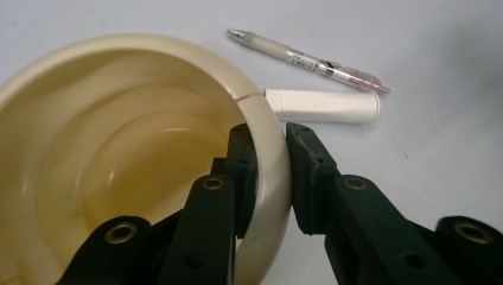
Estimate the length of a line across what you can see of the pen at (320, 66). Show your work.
Actual size ≈ 14.9 cm
Endpoints: (227, 34), (389, 90)
Size in the image = √((389 − 227)² + (90 − 34)²) = 171 px
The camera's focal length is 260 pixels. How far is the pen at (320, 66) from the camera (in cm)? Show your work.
Distance from the camera = focal length × actual size / size in the image = 260 × 14.9 / 171 = 22.7 cm
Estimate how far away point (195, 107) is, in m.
0.160
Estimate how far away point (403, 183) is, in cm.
21.3
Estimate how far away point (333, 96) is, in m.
0.199
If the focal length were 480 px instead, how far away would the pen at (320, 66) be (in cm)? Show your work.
Distance from the camera = focal length × actual size / size in the image = 480 × 14.9 / 171 = 41.8 cm
